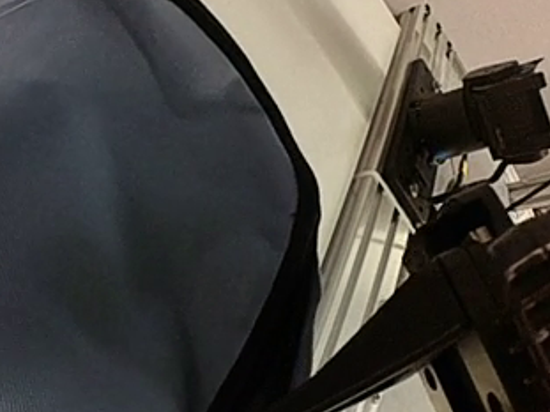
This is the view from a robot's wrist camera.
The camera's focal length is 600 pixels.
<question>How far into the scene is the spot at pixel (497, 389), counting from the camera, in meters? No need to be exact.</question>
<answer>Roughly 0.15 meters.</answer>
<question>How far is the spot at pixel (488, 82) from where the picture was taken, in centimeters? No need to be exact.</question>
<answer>Close to 51 centimeters.</answer>
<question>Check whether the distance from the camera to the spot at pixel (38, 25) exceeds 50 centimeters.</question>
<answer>No</answer>
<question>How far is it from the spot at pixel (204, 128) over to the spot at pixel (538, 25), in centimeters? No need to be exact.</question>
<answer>Estimated: 54 centimeters.</answer>
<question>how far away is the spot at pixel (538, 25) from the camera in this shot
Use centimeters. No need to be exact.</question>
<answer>66 centimeters.</answer>
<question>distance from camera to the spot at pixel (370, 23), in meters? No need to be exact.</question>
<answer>Depth: 0.61 meters.</answer>
